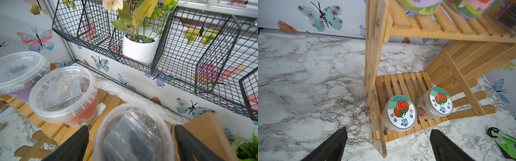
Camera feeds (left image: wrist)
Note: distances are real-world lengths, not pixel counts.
what is distance between the spot at 80,78 and the spot at 116,87
Roughly is fine.
Approximately 43 cm.

Between the spot at 116,87 and the spot at 50,105, which is at greater depth?
The spot at 116,87.

Range to the spot at 146,79? Roughly is fine.
Approximately 45 cm.

